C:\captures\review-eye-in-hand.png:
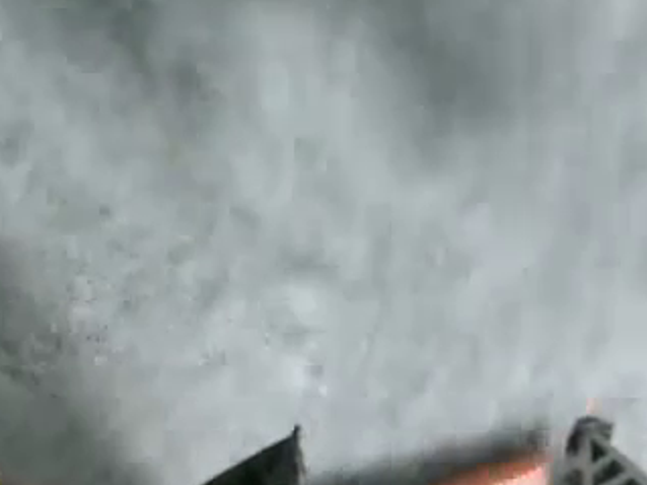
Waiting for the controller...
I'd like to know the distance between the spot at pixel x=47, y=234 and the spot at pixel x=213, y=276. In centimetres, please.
3.0
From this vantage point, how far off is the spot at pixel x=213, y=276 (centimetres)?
16.4
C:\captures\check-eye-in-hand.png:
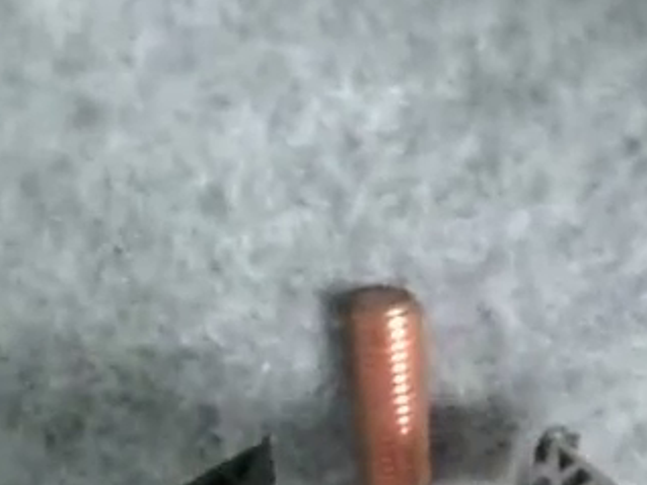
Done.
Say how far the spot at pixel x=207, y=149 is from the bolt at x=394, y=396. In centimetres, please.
3.9
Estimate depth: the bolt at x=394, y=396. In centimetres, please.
11.7
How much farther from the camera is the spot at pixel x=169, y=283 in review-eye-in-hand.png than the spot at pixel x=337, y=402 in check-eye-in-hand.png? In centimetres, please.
3.7
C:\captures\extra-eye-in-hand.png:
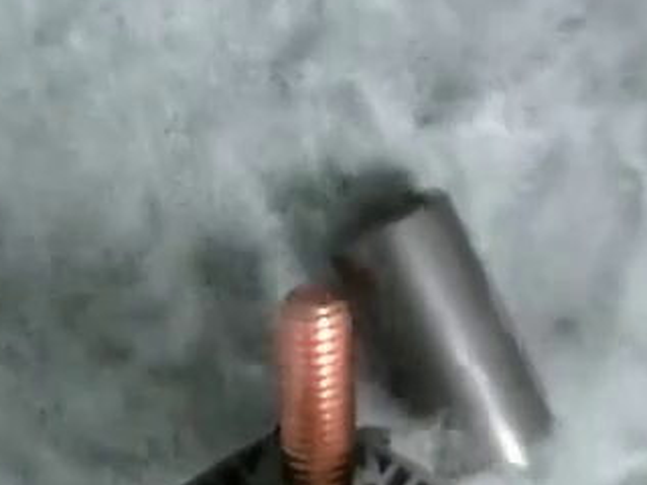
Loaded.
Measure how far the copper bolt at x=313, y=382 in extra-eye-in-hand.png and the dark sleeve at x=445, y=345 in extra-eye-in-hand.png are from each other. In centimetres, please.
1.7
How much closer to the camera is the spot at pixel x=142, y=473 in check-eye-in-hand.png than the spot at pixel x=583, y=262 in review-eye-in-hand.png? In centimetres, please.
2.6
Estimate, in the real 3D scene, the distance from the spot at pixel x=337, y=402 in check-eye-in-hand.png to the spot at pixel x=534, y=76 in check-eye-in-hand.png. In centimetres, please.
5.1
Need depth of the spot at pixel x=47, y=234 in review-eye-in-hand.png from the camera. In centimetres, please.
16.3
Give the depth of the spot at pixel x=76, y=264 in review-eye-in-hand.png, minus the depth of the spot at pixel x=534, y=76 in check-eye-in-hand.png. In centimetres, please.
5.4
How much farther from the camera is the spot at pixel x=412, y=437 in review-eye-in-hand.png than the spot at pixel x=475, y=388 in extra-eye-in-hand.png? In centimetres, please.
5.7
